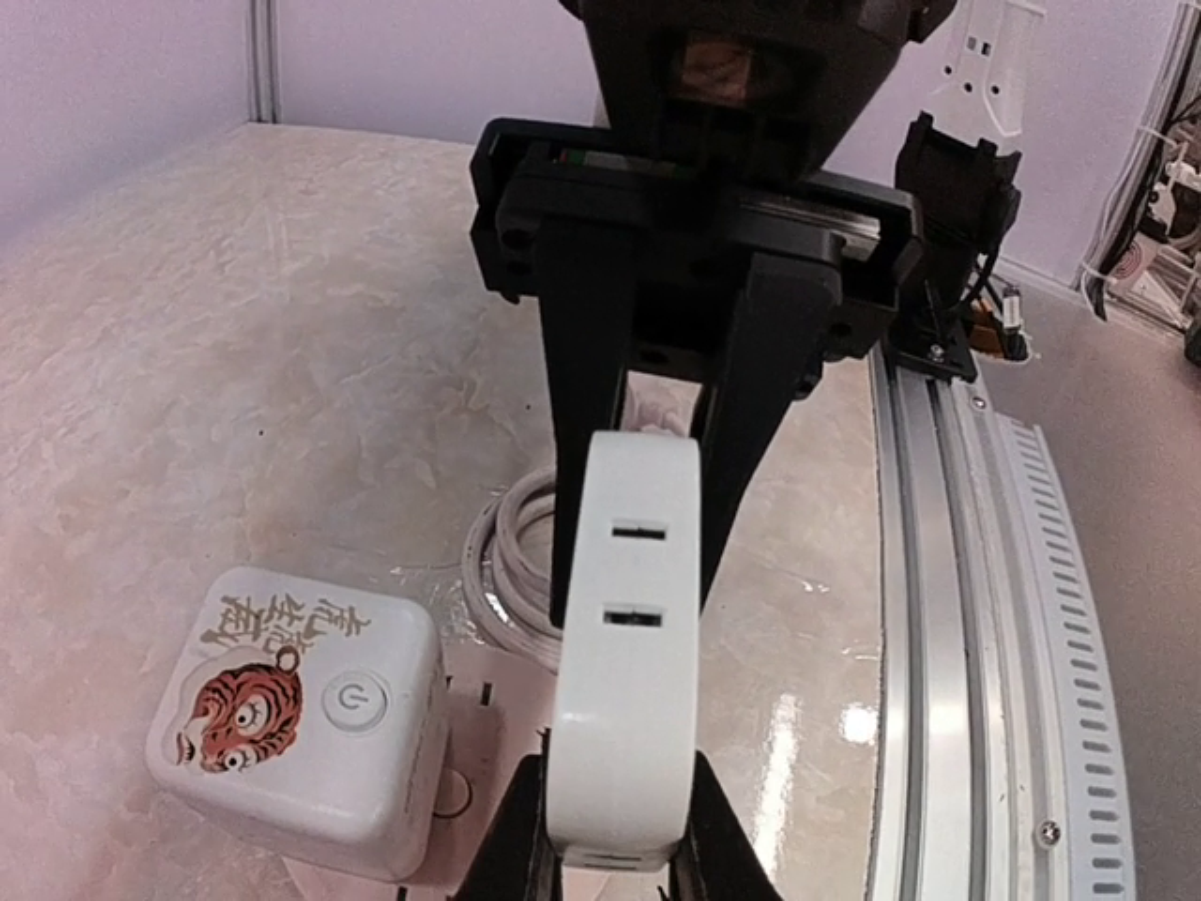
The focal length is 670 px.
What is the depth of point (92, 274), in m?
0.39
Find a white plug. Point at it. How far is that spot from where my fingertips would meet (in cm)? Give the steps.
Where the fingertips would meet: pixel (611, 779), depth ≈ 9.4 cm
White plug: pixel (623, 733), depth ≈ 6.8 cm
Ahead = object depth - fingertip depth = 6.8 - 9.4 = -2.6 cm
Right of the fingertips ≈ 0.1 cm
Down from the fingertips ≈ -2.0 cm
Total distance = sqrt(ahead^2 + right^2 + down^2) = sqrt((-2.6)^2 + 0.1^2 + (-2.0)^2) = 3.3 cm
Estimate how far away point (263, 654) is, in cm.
12.2
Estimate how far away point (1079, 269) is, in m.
0.59
